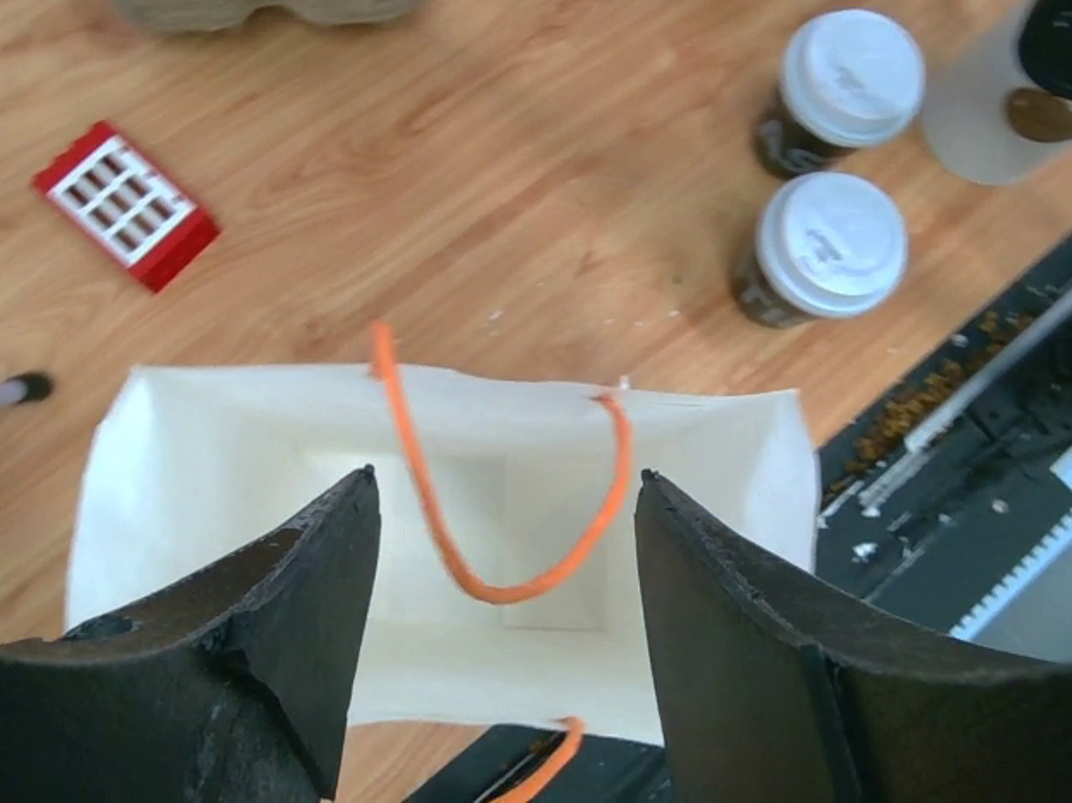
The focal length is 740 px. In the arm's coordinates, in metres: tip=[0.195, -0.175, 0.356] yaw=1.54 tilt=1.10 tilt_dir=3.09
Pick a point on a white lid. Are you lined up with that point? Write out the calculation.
White lid: pixel (851, 83)
Going straight down, the gripper lands at: (475, 532)
Offset right in the picture ≈ 0.223 m
Offset up in the picture ≈ 0.273 m
Picture right, in the arm's axes = (cos(yaw), sin(yaw)) = (cos(1.54), sin(1.54)) = (0.031, 1.000)
Picture up, in the arm's axes = (-sin(yaw), cos(yaw)) = (-1.000, 0.031)
Move = offset right × picture right + offset up × picture up = 0.223 × (0.031, 1.000) + 0.273 × (-1.000, 0.031) = (-0.266, 0.231) m
Target = tip + move = (0.195, -0.175) + (-0.266, 0.231) = (-0.071, 0.056) m
Distance to move = √((-0.266)² + 0.231²) = 0.352 m
Lined up (within 0.02 m)? 0.352 ≥ 0.02, so no
